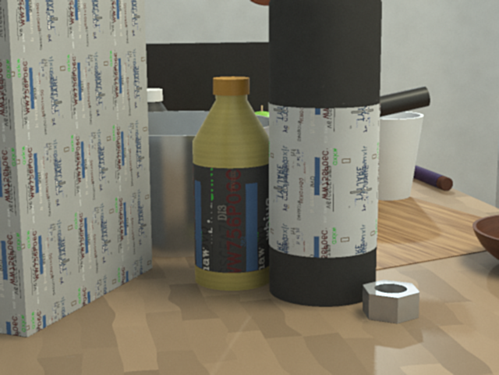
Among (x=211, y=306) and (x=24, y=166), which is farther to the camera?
(x=211, y=306)

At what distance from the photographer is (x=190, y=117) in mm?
1010

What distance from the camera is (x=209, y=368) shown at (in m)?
0.585

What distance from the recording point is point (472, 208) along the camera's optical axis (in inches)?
41.02

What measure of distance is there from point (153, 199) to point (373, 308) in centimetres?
25.5

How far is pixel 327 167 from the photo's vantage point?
678mm

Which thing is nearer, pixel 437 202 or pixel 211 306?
pixel 211 306

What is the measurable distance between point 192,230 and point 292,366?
275 millimetres

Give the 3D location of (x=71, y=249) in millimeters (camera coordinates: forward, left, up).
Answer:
(685, 136, -47)

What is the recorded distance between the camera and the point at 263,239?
0.747 meters

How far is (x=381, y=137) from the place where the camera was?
3.471ft

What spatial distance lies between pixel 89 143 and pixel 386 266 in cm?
29.0

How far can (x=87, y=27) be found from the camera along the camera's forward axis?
0.685m

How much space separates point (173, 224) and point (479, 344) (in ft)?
1.056

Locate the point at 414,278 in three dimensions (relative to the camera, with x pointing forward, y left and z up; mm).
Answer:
(775, -143, -79)

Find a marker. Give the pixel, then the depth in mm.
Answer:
(433,178), 1155 mm

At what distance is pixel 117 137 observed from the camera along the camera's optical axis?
737 millimetres
